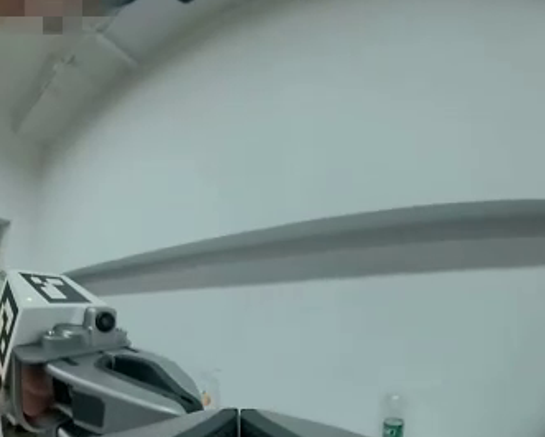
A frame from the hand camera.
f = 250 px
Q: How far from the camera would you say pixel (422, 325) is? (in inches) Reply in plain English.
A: In camera coordinates, pixel (422, 325) has a depth of 26.3 in.
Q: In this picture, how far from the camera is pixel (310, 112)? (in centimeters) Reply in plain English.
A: Relative to the camera, pixel (310, 112) sits at a depth of 92.8 cm.
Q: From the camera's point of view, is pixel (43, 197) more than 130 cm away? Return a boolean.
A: true
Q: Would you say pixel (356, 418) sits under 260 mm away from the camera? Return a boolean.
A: false
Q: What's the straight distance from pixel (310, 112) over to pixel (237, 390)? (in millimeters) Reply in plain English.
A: Pixel (310, 112) and pixel (237, 390) sit about 1071 mm from each other.
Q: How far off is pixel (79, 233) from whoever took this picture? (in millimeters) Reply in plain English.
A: The distance between the lens and pixel (79, 233) is 1338 mm.
